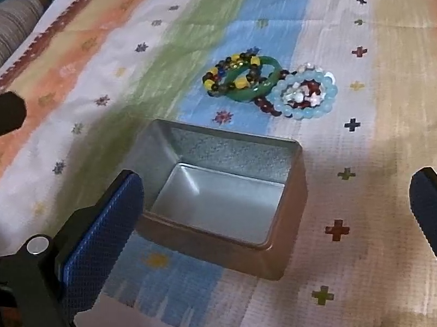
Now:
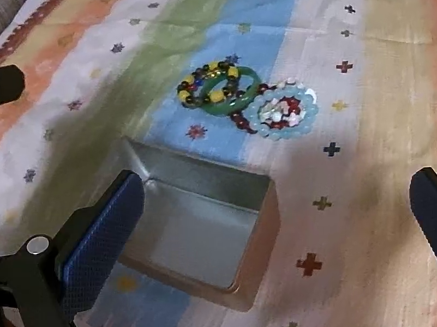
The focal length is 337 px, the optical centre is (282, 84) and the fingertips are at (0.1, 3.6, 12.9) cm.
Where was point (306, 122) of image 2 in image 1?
[327, 102]
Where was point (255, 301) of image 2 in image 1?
[286, 268]
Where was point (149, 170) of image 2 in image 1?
[178, 154]
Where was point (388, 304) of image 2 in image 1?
[415, 265]
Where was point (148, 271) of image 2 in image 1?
[179, 247]
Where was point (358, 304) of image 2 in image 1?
[386, 266]
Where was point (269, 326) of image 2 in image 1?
[300, 291]
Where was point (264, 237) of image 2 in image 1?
[292, 207]
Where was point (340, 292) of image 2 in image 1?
[368, 255]
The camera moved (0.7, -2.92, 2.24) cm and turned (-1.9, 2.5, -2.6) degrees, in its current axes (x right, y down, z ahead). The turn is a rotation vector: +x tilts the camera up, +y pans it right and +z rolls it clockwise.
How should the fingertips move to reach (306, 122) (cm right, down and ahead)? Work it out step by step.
Same point in image 1: (327, 102)
Lens distortion: small
Without the rotation = (327, 102) rotated by (1.9, -2.5, 2.6) degrees = (311, 92)
Shift in y = 92 − 122 = -30 px
Pixels from centre = 92 − 84 = 8 px
Depth = (focal length × move down − pixels from centre × move ahead) / shift = (337 × (-2.92) − 8 × 2.24) / (-30) = (-984.04 − 17.92) / (-30) = -1001.96 / (-30) = 33.4 cm
Right of the camera = (x − centre x) × depth / focal length = (306 − 282) × 33.4 / 337 = 2.4 cm
Down from the camera = (y − centre y) × depth / focal length = (122 − 84) × 33.4 / 337 = 3.8 cm
From the fingertips = (right, down, depth) − fingertips = (2.4, 3.8, 33.4) − (0.1, 3.6, 12.9) = (2.3, 0.2, 20.5) cm
Between the fingers? no
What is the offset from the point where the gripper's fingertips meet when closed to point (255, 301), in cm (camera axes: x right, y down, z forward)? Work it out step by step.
Same point in image 1: (286, 268)
Lens distortion: too large to triangulate
Depth ≈ 21.8 cm
Right of the camera ≈ -2.0 cm
Down from the camera ≈ 16.6 cm
From the fingertips = (right, down, depth) − fingertips = (-2.0, 16.6, 21.8) − (0.1, 3.6, 12.9) = (-2.1, 13.0, 8.9) cm
Between the fingers? no
